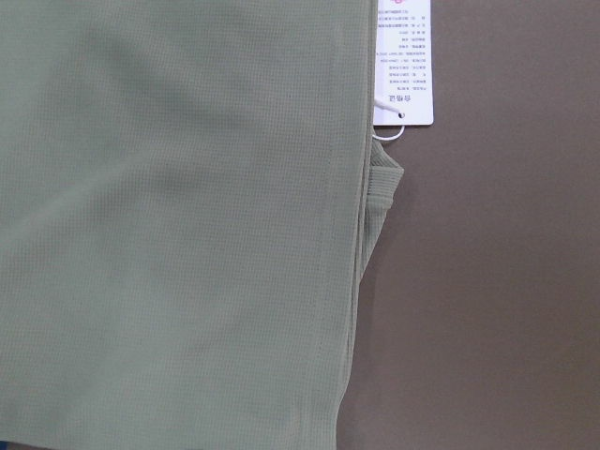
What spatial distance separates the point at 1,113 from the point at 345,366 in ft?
0.898

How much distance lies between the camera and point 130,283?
273 mm

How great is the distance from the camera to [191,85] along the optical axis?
0.277 metres

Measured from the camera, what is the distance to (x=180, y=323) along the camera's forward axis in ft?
0.891

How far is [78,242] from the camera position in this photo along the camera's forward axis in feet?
0.904

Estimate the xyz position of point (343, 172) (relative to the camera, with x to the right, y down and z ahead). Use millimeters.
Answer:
(26, -32, 269)

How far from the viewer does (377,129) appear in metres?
0.278

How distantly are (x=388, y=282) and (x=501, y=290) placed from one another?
0.231 ft

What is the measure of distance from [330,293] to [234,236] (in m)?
0.070

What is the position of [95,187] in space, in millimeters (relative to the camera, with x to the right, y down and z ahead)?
(-132, -23, 277)

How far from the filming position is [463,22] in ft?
0.919

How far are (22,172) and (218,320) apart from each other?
15.8cm

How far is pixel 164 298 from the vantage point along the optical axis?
0.272 metres

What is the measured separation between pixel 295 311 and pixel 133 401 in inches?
4.58

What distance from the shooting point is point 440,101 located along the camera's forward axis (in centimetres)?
27.8

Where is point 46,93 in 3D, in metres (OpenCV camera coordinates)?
(-0.165, -0.085, 0.280)

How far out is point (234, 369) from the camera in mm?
269

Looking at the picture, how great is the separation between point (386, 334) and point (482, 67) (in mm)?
181
